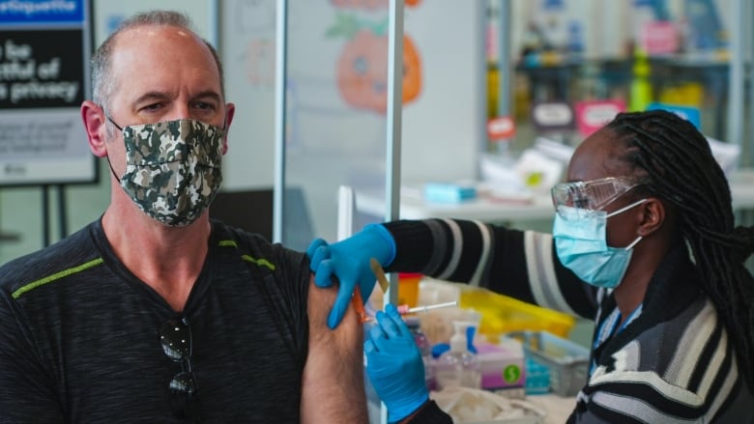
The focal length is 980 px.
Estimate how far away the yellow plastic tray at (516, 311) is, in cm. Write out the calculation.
Opposite edges: (458, 302), (568, 334)
Physical span ≈ 34.8 cm
Span in the image = √((568 − 458)² + (334 − 302)²) = 115 px
Distance from the camera = focal length × physical span ÷ span in the image = 980 × 34.8 ÷ 115 = 296.6 cm
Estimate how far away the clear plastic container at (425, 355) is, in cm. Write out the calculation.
Opposite edges: (410, 317), (434, 388)
Physical span ≈ 17.2 cm
Span in the image = √((434 − 410)² + (388 − 317)²) = 75 px
Distance from the camera = focal length × physical span ÷ span in the image = 980 × 17.2 ÷ 75 = 224.7 cm
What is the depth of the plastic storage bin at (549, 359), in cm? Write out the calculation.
Opposite edges: (509, 335), (577, 393)
Physical span ≈ 22.7 cm
Span in the image = √((577 − 509)² + (393 − 335)²) = 89 px
Distance from the camera = focal length × physical span ÷ span in the image = 980 × 22.7 ÷ 89 = 250.0 cm
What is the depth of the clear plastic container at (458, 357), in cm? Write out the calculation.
Opposite edges: (458, 321), (458, 387)
Physical span ≈ 15.2 cm
Span in the image = 387 − 321 = 66 px
Distance from the camera = focal length × physical span ÷ span in the image = 980 × 15.2 ÷ 66 = 225.7 cm
